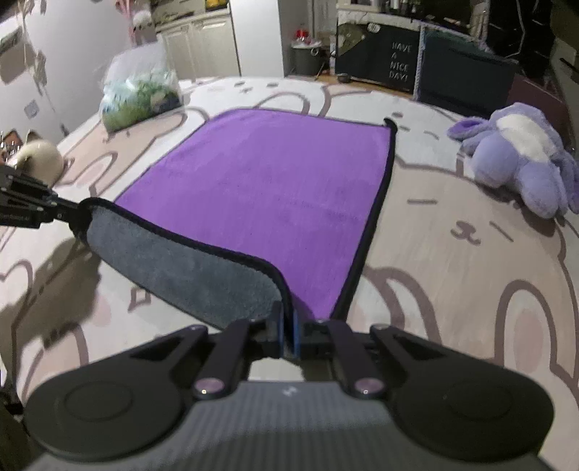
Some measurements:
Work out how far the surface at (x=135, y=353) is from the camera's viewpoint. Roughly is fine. Looking through the camera, the surface at (x=135, y=353) is about 0.06 meters away.
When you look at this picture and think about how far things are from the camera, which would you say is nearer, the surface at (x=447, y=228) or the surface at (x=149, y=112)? Comparing the surface at (x=447, y=228) and the surface at (x=149, y=112), the smaller distance from the camera belongs to the surface at (x=447, y=228).
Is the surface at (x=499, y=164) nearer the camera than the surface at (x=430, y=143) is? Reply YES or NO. YES
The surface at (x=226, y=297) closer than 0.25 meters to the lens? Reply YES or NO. YES
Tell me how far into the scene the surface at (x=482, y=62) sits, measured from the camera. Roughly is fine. The distance from the camera to the surface at (x=482, y=62) is 0.62 meters.
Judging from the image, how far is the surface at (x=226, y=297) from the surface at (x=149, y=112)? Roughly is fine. The straight-line distance between the surface at (x=226, y=297) and the surface at (x=149, y=112) is 0.48 meters.
